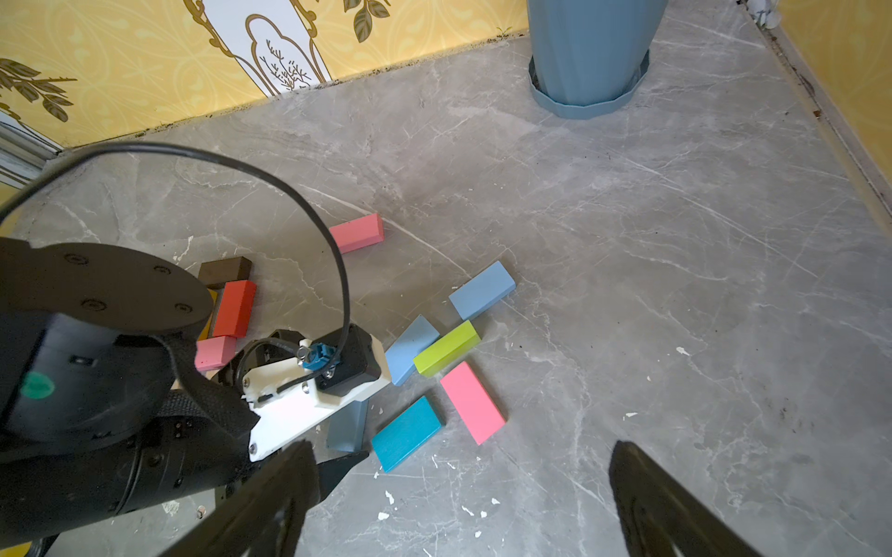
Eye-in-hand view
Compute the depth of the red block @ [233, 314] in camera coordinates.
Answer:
It's about 34.4 centimeters away.
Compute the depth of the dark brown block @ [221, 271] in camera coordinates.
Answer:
It's about 37.2 centimeters away.
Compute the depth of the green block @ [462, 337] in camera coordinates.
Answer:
It's about 27.5 centimeters away.
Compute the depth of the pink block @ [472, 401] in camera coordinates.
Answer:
It's about 27.0 centimeters away.
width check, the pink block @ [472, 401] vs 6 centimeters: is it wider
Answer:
No.
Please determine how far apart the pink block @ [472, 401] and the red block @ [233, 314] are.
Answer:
Around 27.5 centimeters.
